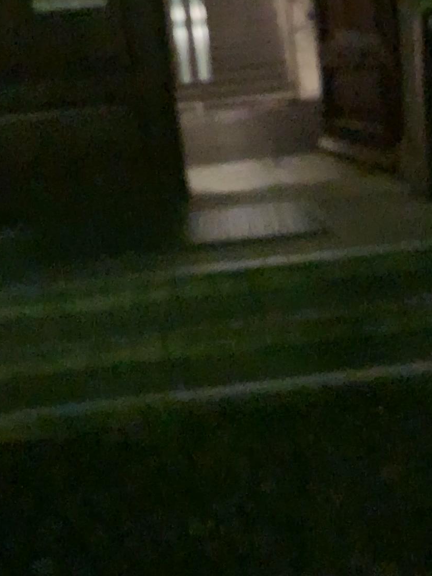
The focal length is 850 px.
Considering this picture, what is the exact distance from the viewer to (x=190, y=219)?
4.75 metres

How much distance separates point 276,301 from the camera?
3.89 metres

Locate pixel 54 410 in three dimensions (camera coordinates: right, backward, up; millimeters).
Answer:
(-647, -3511, -489)

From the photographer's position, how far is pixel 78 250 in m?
4.60

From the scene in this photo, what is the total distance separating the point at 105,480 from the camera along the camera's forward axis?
307 centimetres

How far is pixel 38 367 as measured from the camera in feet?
12.1

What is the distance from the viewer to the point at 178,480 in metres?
3.01

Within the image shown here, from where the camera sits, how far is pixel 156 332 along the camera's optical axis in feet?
12.3

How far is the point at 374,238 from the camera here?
4.21 meters

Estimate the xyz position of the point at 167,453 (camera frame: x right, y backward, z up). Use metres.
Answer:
(-0.18, -3.19, -0.60)

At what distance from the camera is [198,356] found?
365cm
